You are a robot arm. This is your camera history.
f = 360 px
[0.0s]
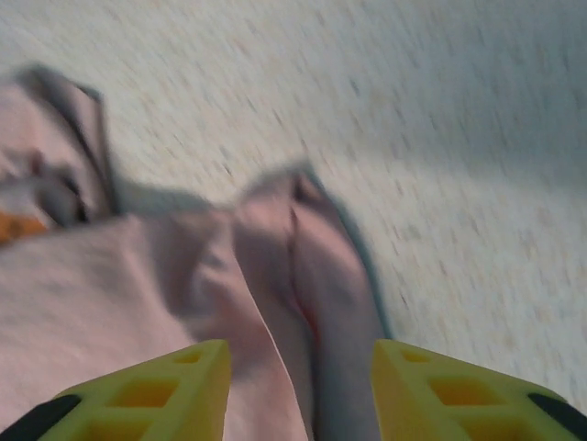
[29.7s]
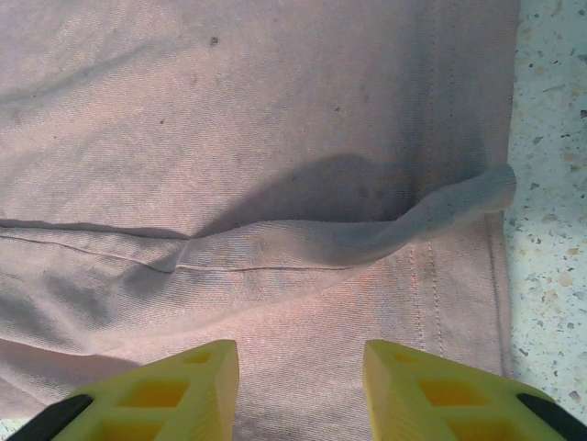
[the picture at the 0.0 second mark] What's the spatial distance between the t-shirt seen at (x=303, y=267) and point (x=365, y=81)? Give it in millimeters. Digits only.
94

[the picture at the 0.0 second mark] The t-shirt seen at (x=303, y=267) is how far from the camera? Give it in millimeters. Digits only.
180

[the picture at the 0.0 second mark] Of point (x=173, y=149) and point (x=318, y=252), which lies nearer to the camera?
point (x=318, y=252)

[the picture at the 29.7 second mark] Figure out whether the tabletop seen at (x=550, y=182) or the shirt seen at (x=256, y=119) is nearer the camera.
tabletop

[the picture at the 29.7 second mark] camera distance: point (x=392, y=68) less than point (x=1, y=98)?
yes

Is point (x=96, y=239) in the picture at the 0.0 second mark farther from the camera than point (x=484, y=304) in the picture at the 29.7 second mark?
yes

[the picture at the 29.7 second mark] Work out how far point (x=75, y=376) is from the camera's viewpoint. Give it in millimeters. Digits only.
194

